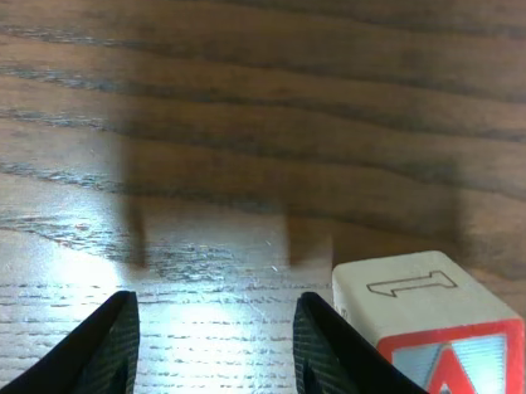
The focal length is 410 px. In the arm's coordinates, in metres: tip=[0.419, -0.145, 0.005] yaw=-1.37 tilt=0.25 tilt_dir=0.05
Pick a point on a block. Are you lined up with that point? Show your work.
Block: pixel (446, 331)
Where the gripper would land: (207, 283)
Offset right in the image: about 0.046 m
Offset up in the image: about 0.005 m, after correcting for the viewing angle (in raw pixels, the point is below the landing spot)
Image right, in the arm's axes = (cos(yaw), sin(yaw)) = (cos(-1.37), sin(-1.37)) = (0.199, -0.980)
Image up, in the arm's axes = (-sin(yaw), cos(yaw)) = (0.980, 0.199)
Move = offset right * image right + offset up * image up = 0.046 * (0.199, -0.980) + 0.005 * (0.980, 0.199) = (0.014, -0.044) m
New position = tip + move = (0.419, -0.145) + (0.014, -0.044) = (0.433, -0.189) m
Distance to move = sqrt(0.014^2 + (-0.044)^2) = 0.046 m
Lined up (within 0.02 m)? 0.046 >= 0.02, so no
